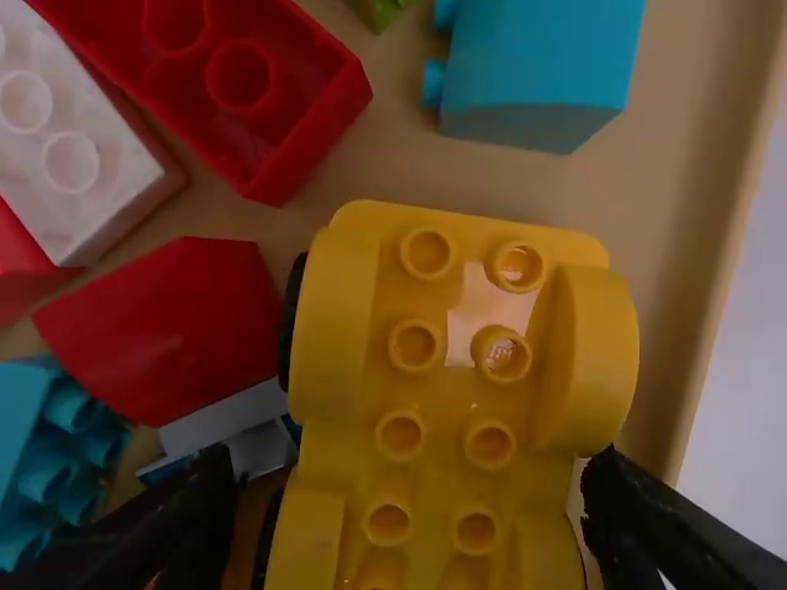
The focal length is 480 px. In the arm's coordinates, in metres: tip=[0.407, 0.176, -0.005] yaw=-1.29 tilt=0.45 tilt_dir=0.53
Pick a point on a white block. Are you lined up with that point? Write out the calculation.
White block: pixel (91, 159)
Going straight down, the gripper lands at: (406, 473)
Gap right in the picture ≈ -0.064 m
Gap up in the picture ≈ 0.063 m
Picture right, in the arm's axes = (cos(yaw), sin(yaw)) = (cos(-1.29), sin(-1.29)) = (0.277, -0.961)
Picture up, in the arm's axes = (-sin(yaw), cos(yaw)) = (0.961, 0.277)
Move = gap right × picture right + gap up × picture up = -0.064 × (0.277, -0.961) + 0.063 × (0.961, 0.277) = (0.043, 0.079) m
Target = tip + move = (0.407, 0.176) + (0.043, 0.079) = (0.450, 0.255) m
Length of the move = √(0.043² + 0.079²) = 0.090 m
Lined up (within 0.02 m)? 0.090 ≥ 0.02, so no
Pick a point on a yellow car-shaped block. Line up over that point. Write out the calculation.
Yellow car-shaped block: pixel (454, 381)
Going straight down, the gripper lands at: (406, 473)
Gap right in the picture ≈ 0.010 m
Gap up in the picture ≈ 0.022 m
Picture right, in the arm's axes = (cos(yaw), sin(yaw)) = (cos(-1.29), sin(-1.29)) = (0.277, -0.961)
Picture up, in the arm's axes = (-sin(yaw), cos(yaw)) = (0.961, 0.277)
Move = gap right × picture right + gap up × picture up = 0.010 × (0.277, -0.961) + 0.022 × (0.961, 0.277) = (0.024, -0.004) m
Target = tip + move = (0.407, 0.176) + (0.024, -0.004) = (0.431, 0.172) m
Length of the move = √(0.024² + (-0.004)²) = 0.024 m
Lined up already (within 0.02 m)? 0.024 ≥ 0.02, so no
